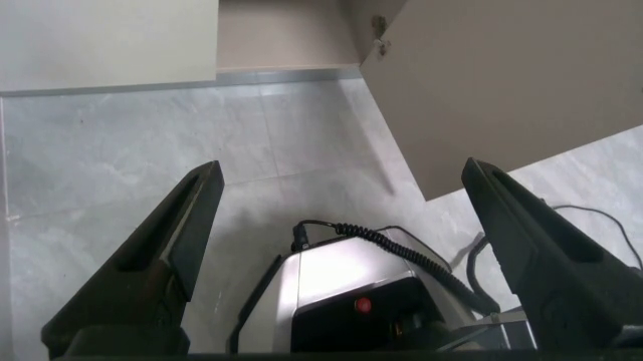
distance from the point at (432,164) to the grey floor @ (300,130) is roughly 35.2 cm
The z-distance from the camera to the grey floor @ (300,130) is 88.3 cm.
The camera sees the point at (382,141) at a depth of 96.4 cm.
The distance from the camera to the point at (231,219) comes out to 77.6 cm.
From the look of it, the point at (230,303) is 74.2 cm from the camera.
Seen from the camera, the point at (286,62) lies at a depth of 77.9 cm.
